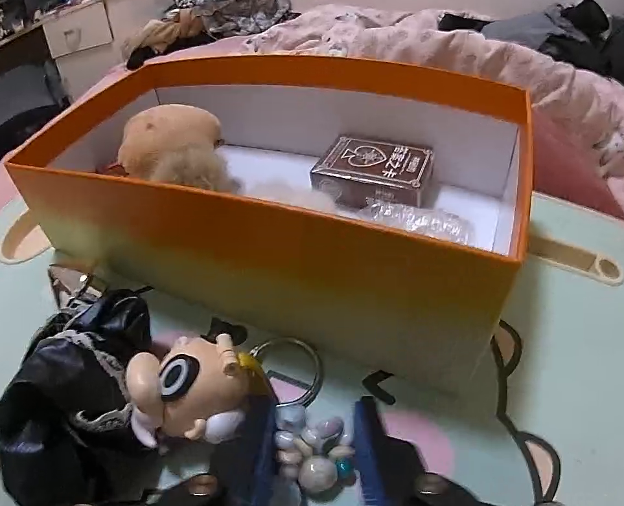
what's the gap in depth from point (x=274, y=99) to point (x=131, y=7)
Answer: 916 millimetres
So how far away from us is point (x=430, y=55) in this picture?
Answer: 503 millimetres
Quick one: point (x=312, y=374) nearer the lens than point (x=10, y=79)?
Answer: yes
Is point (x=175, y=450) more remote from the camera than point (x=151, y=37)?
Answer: no
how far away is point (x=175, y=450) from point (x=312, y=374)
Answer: 56 millimetres
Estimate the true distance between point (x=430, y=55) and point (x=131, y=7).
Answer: 1201 millimetres
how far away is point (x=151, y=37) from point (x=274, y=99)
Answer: 1285 millimetres
